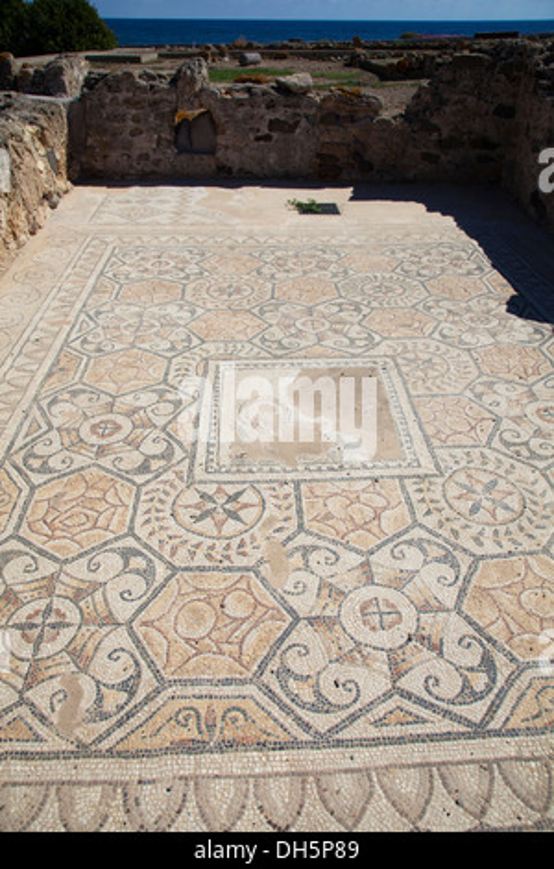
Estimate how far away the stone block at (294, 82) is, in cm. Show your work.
Edge pixels: (275, 85), (313, 83)
Real span ≈ 38.7 cm
Span in pixels = sqrt((313 - 275)^2 + (85 - 83)^2) = 38 px
Focal length ≈ 600 px
Depth = focal length * real span / span in pixels = 600 * 38.7 / 38 = 611.1 cm
